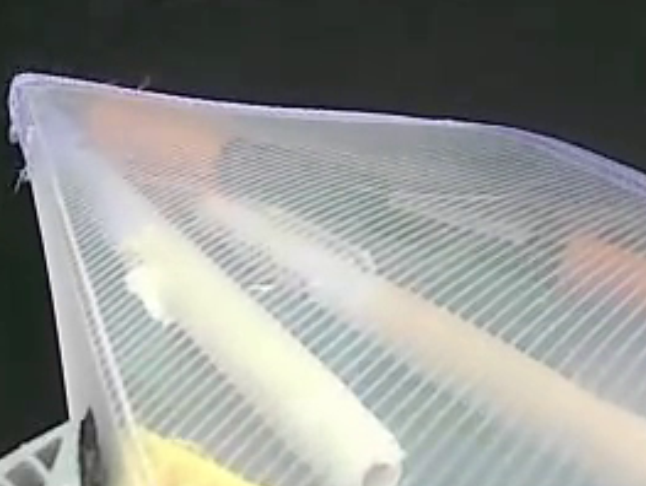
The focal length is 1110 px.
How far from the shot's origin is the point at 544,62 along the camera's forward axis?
1.257 feet

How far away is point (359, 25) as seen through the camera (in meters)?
0.363

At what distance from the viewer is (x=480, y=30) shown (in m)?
0.378

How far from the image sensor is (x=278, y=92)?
1.144 feet

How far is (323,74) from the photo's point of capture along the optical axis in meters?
0.355

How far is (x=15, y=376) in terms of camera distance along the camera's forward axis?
307 millimetres

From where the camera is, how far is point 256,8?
0.351m

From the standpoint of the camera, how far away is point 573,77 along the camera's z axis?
38.6 cm
